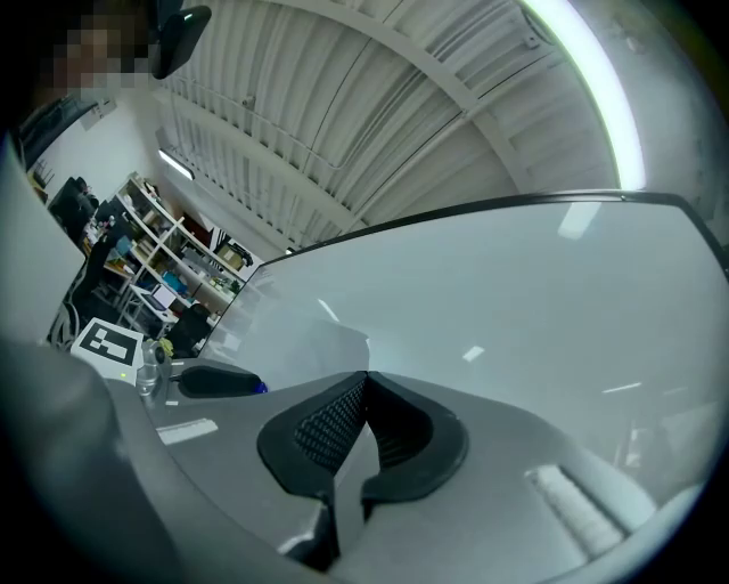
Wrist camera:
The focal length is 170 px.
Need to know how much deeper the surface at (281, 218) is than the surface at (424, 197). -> 1.07 m
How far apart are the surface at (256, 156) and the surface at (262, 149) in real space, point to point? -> 0.10 m
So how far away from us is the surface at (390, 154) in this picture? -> 1.10 m
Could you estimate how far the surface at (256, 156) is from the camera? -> 1.40 m
